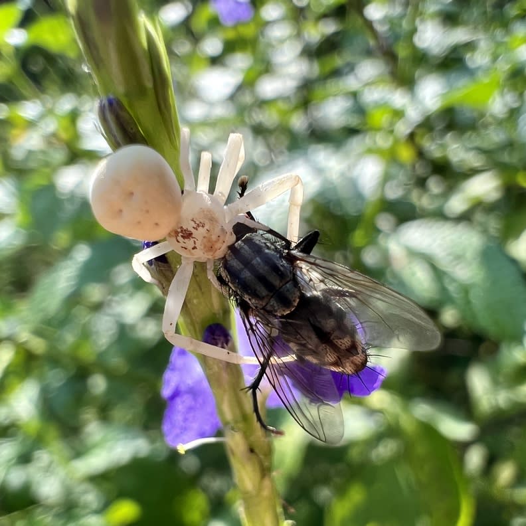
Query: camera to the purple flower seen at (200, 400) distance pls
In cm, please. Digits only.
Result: 4.8
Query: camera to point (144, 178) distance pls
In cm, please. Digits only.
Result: 3.5
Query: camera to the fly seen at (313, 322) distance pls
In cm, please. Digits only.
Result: 4.1
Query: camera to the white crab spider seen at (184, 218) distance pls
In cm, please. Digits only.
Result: 4.0
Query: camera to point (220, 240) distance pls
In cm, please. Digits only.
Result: 4.1
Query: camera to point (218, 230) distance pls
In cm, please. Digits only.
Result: 4.1
